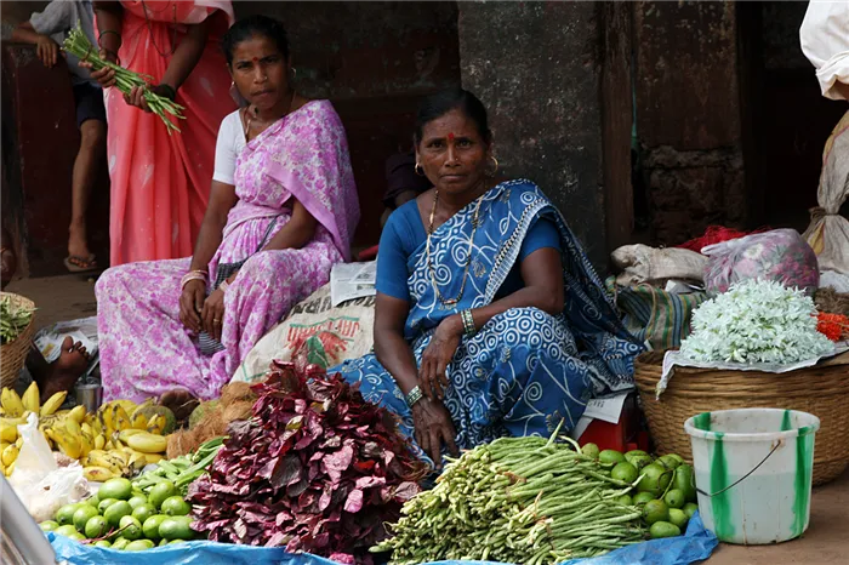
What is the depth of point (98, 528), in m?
3.982
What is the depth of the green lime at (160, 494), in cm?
409.0
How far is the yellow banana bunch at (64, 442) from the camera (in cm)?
475.4
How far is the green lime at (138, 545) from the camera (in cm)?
384.0
